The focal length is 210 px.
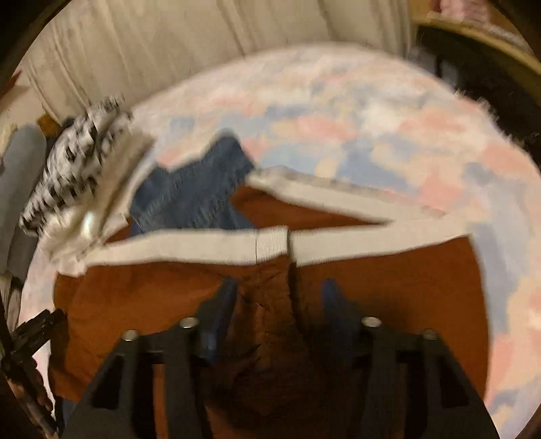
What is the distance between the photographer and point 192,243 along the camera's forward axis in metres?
0.16

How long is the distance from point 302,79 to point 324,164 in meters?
0.34

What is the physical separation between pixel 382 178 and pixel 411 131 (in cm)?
13.3

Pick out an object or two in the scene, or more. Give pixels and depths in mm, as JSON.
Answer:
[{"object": "white cuff", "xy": [271, 243], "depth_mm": 145}, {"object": "brown garment", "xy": [406, 297], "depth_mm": 114}]

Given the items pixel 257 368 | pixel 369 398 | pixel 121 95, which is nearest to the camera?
pixel 369 398

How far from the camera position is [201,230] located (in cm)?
17.1

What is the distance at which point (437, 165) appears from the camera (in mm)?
183

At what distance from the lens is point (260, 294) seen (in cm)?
12.7

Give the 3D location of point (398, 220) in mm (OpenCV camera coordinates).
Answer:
(99, -8, 149)

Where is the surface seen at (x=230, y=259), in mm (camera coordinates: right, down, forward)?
(-32, 20, 146)

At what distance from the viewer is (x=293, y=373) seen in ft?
0.31

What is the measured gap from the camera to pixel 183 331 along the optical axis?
2.76 inches

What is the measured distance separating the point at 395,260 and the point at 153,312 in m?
0.19

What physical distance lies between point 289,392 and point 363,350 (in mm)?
55

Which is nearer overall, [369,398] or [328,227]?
[369,398]

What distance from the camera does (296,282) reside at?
134 millimetres

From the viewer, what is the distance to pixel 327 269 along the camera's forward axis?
13.7cm

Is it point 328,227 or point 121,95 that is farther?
point 121,95
